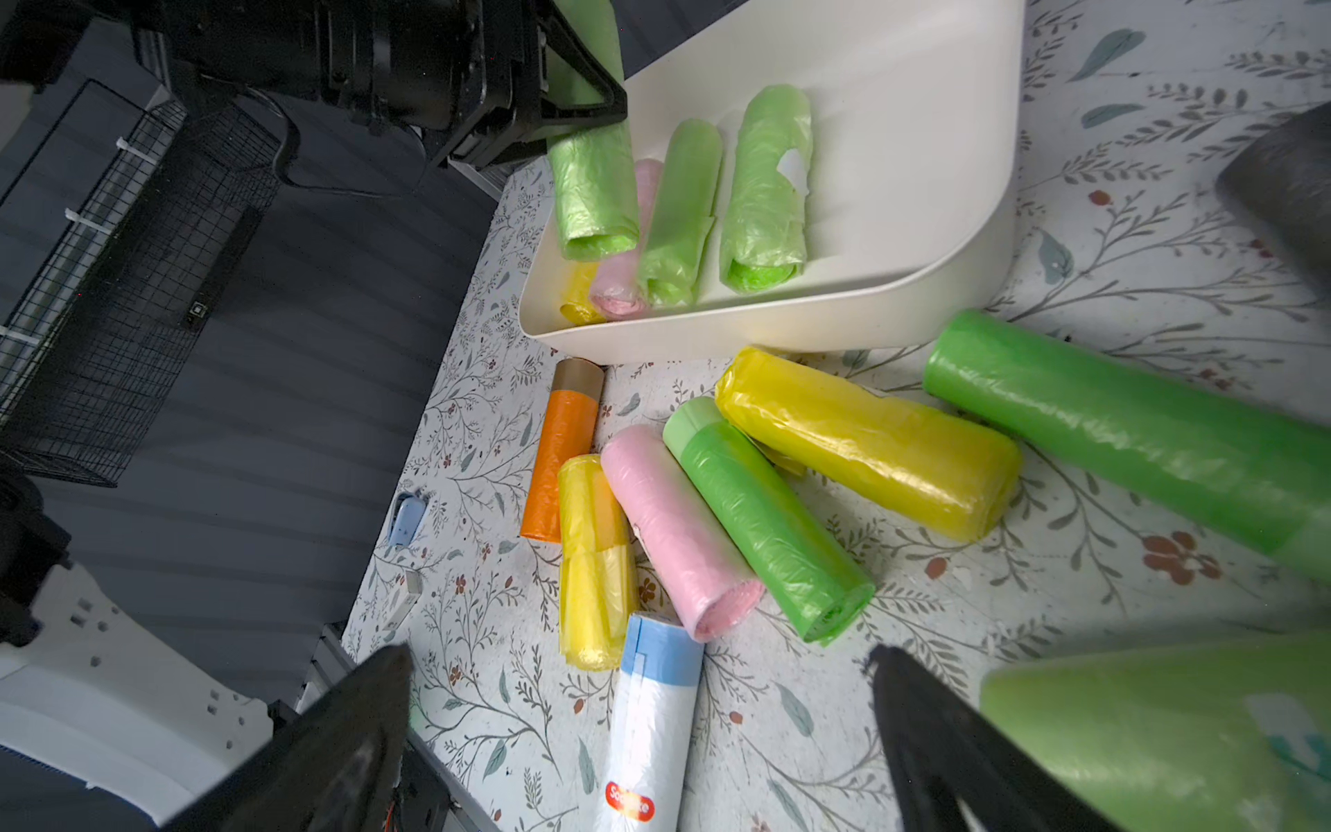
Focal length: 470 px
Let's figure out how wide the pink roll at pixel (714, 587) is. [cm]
4.5 cm or so.
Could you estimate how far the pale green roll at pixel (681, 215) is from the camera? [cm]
Approximately 37.6 cm.
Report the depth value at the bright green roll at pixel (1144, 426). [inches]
Roughly 6.7 in from the viewpoint.
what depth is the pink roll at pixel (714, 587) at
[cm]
About 24.5 cm from the camera.
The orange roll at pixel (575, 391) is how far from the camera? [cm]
Depth: 40.4 cm.
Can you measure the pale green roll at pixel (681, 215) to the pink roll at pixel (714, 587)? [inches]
Around 10.5 in.
